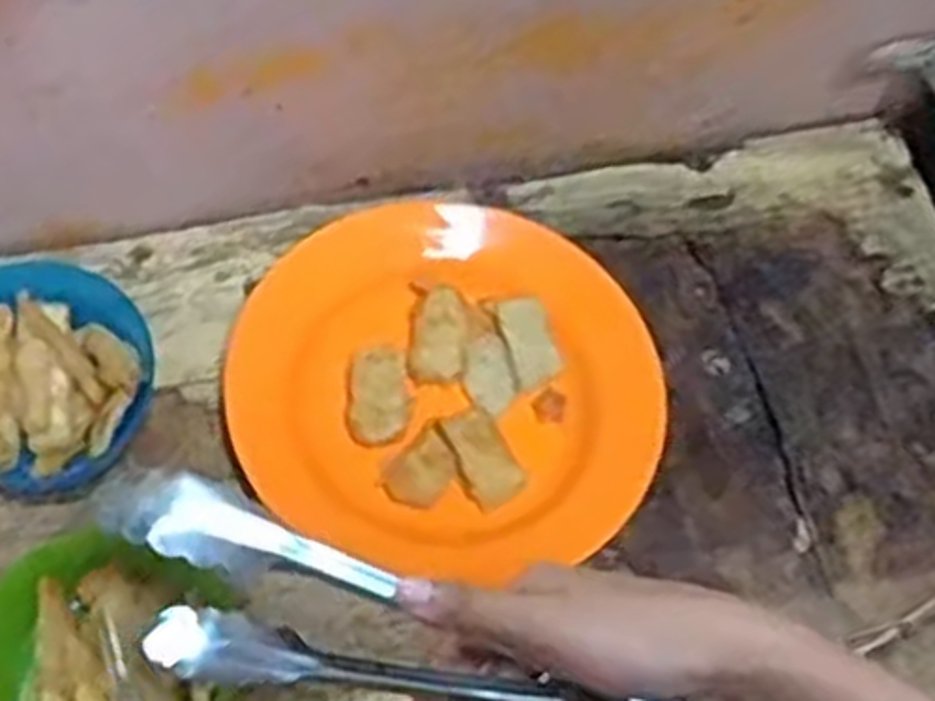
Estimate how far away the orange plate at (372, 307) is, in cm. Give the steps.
Opposite edges: (219, 390), (667, 390)
Physical span ~ 22.5 cm
Apparent span = 667 - 219 = 448 px
Focal length ~ 1320 px
Depth = focal length * physical span / apparent span = 1320 * 22.5 / 448 = 66.3 cm
